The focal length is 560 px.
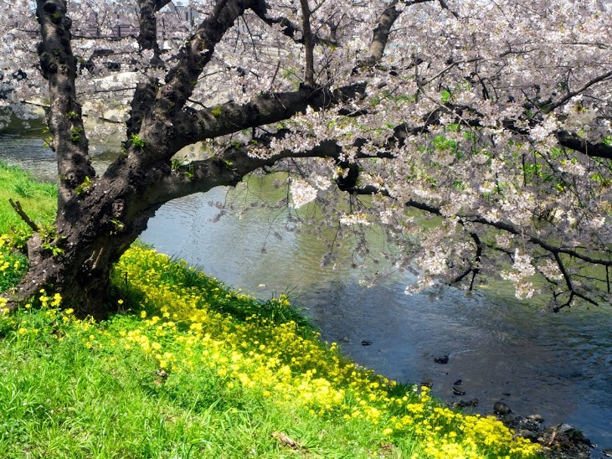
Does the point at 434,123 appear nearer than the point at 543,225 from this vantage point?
Yes

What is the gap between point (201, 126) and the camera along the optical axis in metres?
5.77

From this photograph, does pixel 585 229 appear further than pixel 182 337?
Yes

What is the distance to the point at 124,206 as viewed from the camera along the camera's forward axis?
18.4 ft

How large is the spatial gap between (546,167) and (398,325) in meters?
4.31

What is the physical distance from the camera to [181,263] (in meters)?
10.4

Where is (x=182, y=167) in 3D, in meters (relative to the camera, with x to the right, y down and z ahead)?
(-1.31, -0.66, 5.91)

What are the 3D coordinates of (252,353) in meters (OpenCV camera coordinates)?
(-0.54, 1.26, 5.66)

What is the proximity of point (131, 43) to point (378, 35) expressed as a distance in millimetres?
4270

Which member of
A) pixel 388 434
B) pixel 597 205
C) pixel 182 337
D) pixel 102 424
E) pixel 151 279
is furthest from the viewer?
pixel 151 279

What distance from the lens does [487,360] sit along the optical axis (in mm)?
9375

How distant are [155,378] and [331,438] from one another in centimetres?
146

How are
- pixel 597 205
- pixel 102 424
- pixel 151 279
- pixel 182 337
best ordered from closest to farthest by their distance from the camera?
1. pixel 102 424
2. pixel 182 337
3. pixel 597 205
4. pixel 151 279

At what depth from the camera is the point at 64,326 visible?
4995mm

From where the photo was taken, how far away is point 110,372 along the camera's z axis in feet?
14.4

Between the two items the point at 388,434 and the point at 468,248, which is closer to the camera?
the point at 388,434

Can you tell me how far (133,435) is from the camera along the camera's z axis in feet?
11.7

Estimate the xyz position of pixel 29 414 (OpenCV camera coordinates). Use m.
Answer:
(-1.80, 1.20, 3.63)

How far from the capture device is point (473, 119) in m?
5.83

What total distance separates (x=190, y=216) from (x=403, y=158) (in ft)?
37.7

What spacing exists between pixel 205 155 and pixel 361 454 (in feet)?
21.8

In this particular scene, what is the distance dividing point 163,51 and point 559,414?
7.67 m

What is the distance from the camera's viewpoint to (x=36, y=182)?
15.3m
